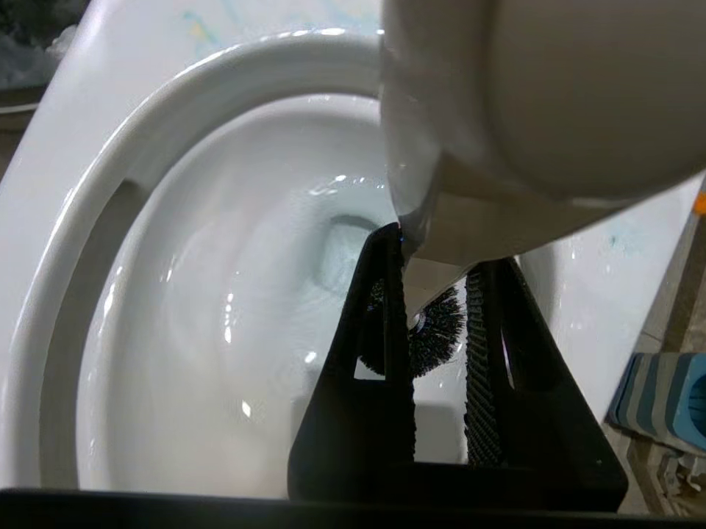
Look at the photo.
Report the depth value at the spot at (283, 54).
=> From the viewpoint of this photo, the spot at (283, 54) is 300 mm away.
Report the depth value at the spot at (129, 439).
=> From the viewpoint of this photo, the spot at (129, 439) is 333 mm away.
Report the depth value at the spot at (188, 330).
=> From the viewpoint of this photo, the spot at (188, 330) is 386 mm away.
Report the depth value at the spot at (334, 310).
=> From the viewpoint of this photo, the spot at (334, 310) is 450 mm away.
Report the depth value at the spot at (307, 31).
=> From the viewpoint of this photo, the spot at (307, 31) is 288 mm away.
